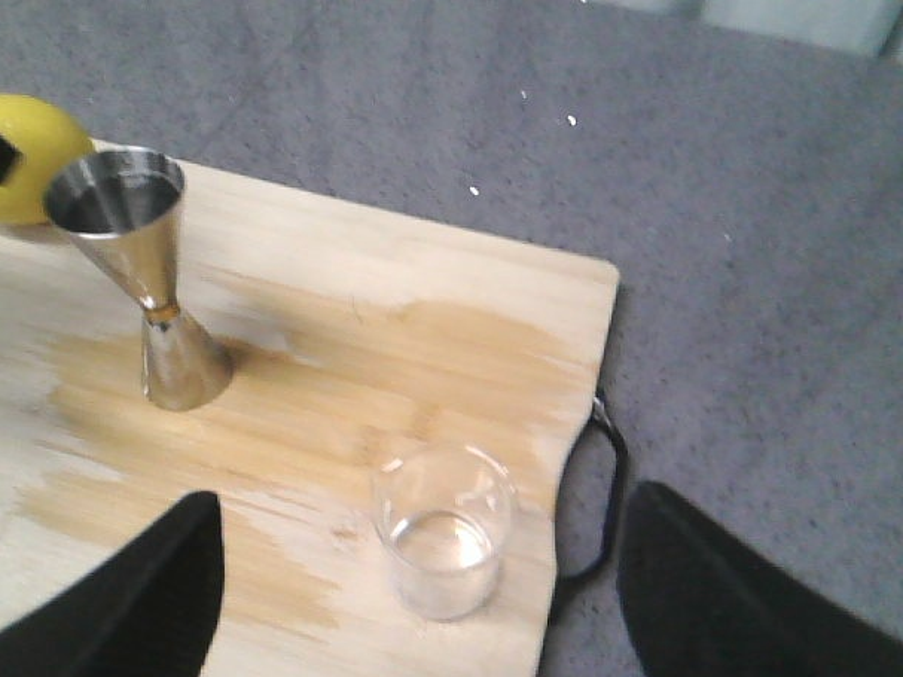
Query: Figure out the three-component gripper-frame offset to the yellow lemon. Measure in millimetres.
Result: 188 millimetres left, 43 millimetres up and 272 millimetres forward
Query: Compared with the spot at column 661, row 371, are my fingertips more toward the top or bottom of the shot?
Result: Bottom
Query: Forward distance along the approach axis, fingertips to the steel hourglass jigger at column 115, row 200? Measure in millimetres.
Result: About 163 millimetres
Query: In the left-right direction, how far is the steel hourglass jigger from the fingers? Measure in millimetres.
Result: 111 millimetres left
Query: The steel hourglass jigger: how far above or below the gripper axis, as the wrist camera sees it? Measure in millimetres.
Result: 26 millimetres up
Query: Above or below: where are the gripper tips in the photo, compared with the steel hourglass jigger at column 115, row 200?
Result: Below
